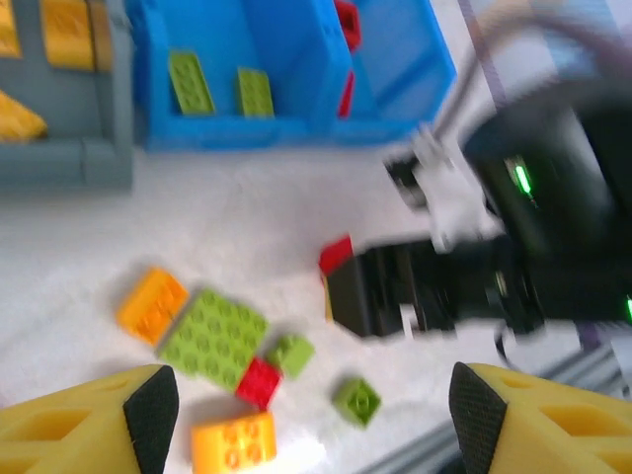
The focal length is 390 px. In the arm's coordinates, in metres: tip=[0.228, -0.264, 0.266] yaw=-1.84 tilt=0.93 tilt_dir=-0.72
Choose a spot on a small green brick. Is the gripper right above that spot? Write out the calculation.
Small green brick: pixel (356, 400)
Spot straight below the gripper: (148, 381)
Gap right in the image ≈ 0.174 m
Gap up in the image ≈ -0.017 m
Image right, in the arm's axes = (cos(yaw), sin(yaw)) = (cos(-1.84), sin(-1.84)) = (-0.266, -0.964)
Image up, in the arm's axes = (-sin(yaw), cos(yaw)) = (0.964, -0.266)
Move = gap right × image right + gap up × image up = 0.174 × (-0.266, -0.964) + (-0.017) × (0.964, -0.266) = (-0.063, -0.163) m
Goal = tip + move = (0.228, -0.264) + (-0.063, -0.163) = (0.165, -0.427) m
Distance to move = √((-0.063)² + (-0.163)²) = 0.175 m
Lined up (within 0.02 m)? 0.175 ≥ 0.02, so no
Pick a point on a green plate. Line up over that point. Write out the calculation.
Green plate: pixel (212, 336)
Spot straight below the gripper: (148, 381)
Gap right in the image ≈ 0.041 m
Gap up in the image ≈ 0.033 m
Image right, in the arm's axes = (cos(yaw), sin(yaw)) = (cos(-1.84), sin(-1.84)) = (-0.266, -0.964)
Image up, in the arm's axes = (-sin(yaw), cos(yaw)) = (0.964, -0.266)
Move = gap right × image right + gap up × image up = 0.041 × (-0.266, -0.964) + 0.033 × (0.964, -0.266) = (0.021, -0.048) m
Goal = tip + move = (0.228, -0.264) + (0.021, -0.048) = (0.249, -0.312) m
Distance to move = √(0.021² + (-0.048)²) = 0.052 m
Lined up before the move (within 0.02 m)? 0.052 ≥ 0.02, so no
